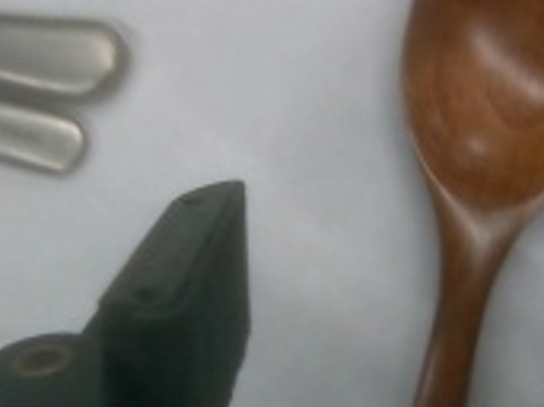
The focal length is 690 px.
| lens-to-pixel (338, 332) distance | 14 cm |
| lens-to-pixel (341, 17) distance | 14 cm |
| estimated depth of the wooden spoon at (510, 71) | 12 cm |
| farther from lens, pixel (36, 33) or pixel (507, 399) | Pixel (36, 33) |
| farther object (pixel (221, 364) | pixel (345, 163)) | Pixel (345, 163) |
